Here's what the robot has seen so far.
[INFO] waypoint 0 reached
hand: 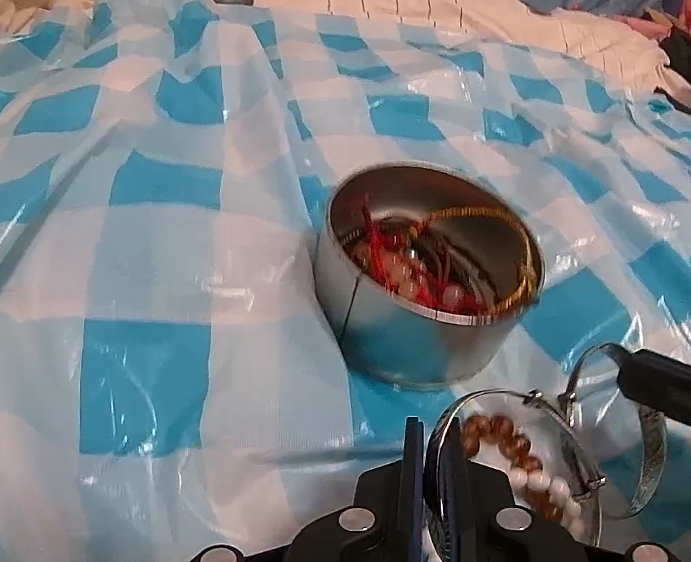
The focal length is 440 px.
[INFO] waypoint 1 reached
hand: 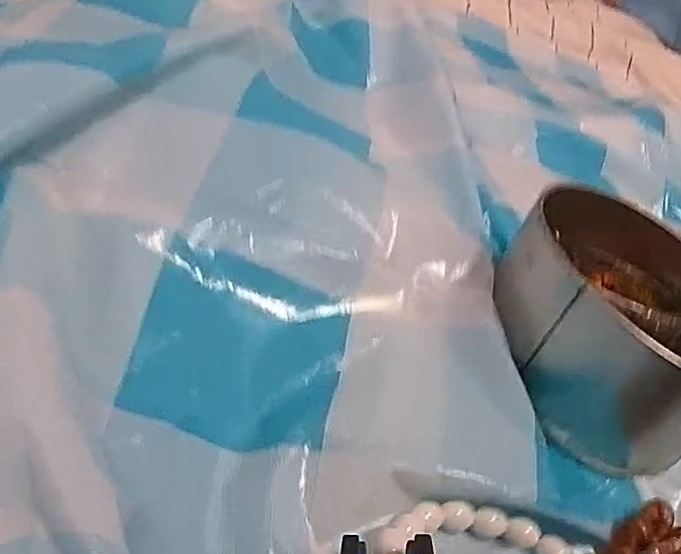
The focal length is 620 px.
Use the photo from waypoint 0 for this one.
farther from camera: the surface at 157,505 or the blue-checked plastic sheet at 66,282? blue-checked plastic sheet at 66,282
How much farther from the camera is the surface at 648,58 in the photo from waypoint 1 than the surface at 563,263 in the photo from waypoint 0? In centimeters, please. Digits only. 47.9
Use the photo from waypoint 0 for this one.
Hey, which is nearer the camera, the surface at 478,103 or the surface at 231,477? surface at 231,477
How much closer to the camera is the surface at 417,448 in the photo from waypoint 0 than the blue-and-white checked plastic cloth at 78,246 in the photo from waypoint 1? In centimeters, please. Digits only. 5.4
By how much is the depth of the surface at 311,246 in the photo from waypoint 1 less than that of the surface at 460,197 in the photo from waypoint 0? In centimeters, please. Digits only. 3.4
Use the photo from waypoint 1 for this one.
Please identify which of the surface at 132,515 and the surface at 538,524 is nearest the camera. surface at 132,515
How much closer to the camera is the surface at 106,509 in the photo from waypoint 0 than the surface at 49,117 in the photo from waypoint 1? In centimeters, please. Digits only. 3.7
